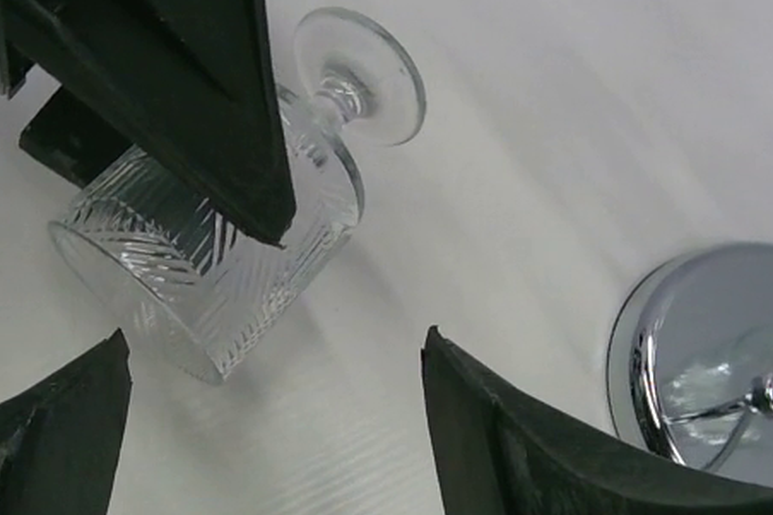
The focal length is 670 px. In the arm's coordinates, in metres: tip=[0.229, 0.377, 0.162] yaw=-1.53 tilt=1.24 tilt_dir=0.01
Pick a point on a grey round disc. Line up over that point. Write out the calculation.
Grey round disc: pixel (725, 317)
Going straight down, the gripper lands at: (260, 439)
Offset right in the image: about 0.208 m
Offset up in the image: about 0.051 m
Image right, in the arm's axes = (cos(yaw), sin(yaw)) = (cos(-1.53), sin(-1.53)) = (0.041, -0.999)
Image up, in the arm's axes = (-sin(yaw), cos(yaw)) = (0.999, 0.041)
Move = offset right * image right + offset up * image up = 0.208 * (0.041, -0.999) + 0.051 * (0.999, 0.041) = (0.059, -0.206) m
Goal = tip + move = (0.229, 0.377) + (0.059, -0.206) = (0.288, 0.171) m
Distance to move = sqrt(0.059^2 + (-0.206)^2) = 0.214 m
Lined up before moving (within 0.02 m)? 0.214 >= 0.02, so no
